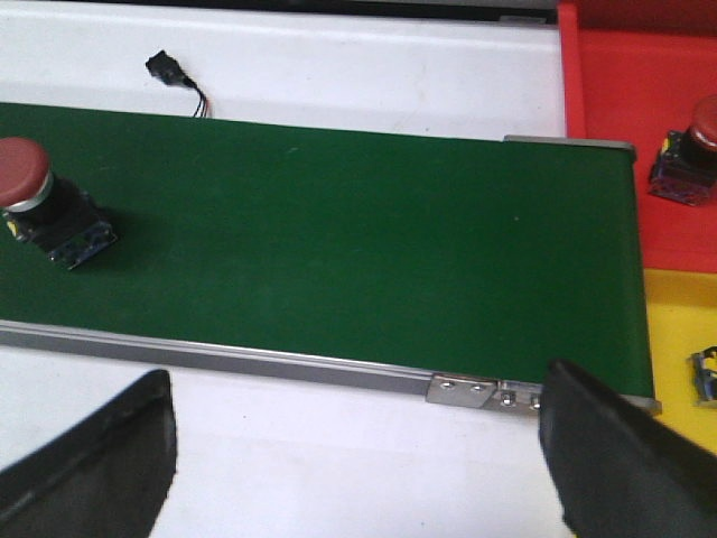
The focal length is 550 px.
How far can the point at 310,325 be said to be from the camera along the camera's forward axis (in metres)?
0.30

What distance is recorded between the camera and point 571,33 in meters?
0.43

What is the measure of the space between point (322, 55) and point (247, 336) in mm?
274

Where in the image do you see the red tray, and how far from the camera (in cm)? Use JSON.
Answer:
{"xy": [639, 90], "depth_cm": 43.3}

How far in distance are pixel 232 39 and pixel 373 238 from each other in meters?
0.27

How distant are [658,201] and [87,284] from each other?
376mm

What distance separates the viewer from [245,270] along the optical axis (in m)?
0.31

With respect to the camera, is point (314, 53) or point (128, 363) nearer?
point (128, 363)

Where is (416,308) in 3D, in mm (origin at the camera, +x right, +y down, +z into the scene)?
(33, 29, 299)

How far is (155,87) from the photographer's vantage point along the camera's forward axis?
0.46 metres

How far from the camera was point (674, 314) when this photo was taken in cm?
35.7

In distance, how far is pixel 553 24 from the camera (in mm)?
472

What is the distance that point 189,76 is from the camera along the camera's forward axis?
46.3 cm

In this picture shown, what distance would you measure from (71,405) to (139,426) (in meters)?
0.30

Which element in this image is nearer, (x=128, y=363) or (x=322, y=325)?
(x=322, y=325)

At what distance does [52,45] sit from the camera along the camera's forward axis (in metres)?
0.49

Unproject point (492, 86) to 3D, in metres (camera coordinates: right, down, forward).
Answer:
(0.110, -0.135, 0.444)

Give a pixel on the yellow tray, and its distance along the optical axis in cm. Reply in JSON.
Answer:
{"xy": [683, 336], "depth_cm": 35.0}

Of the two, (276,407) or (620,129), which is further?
(620,129)
